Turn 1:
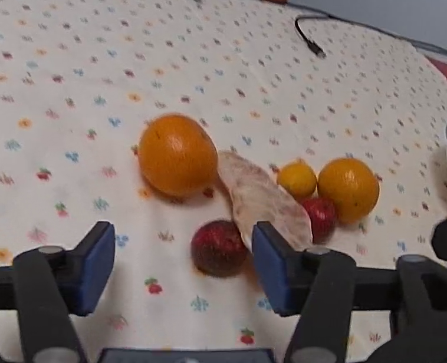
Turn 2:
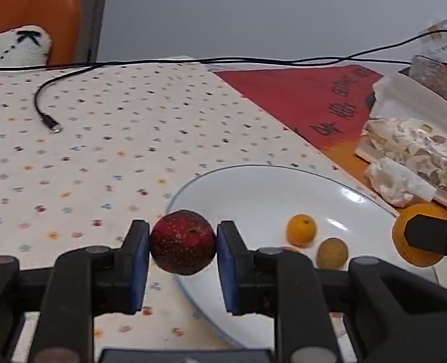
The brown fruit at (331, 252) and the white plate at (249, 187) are 8.7 cm apart.
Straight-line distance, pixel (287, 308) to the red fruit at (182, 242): 6.8 cm.
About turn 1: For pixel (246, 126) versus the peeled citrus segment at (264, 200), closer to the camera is the peeled citrus segment at (264, 200).
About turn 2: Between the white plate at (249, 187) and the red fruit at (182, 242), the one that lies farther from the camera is the white plate.
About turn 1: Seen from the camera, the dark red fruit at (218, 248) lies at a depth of 19.3 cm.
